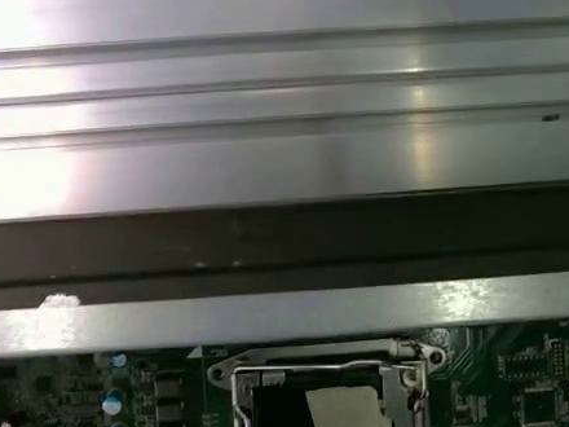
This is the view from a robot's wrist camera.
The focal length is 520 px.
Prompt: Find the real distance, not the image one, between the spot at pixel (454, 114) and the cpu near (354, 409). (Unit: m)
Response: About 0.15 m.

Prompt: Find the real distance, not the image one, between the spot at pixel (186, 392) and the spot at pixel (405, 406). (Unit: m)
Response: About 0.09 m.

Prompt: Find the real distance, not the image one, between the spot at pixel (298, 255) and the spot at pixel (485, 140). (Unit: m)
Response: About 0.22 m.

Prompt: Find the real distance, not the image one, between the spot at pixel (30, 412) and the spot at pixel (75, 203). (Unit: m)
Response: About 0.10 m.

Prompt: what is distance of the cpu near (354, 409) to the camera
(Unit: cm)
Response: About 22 cm.

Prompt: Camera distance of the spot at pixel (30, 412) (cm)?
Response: About 21 cm.

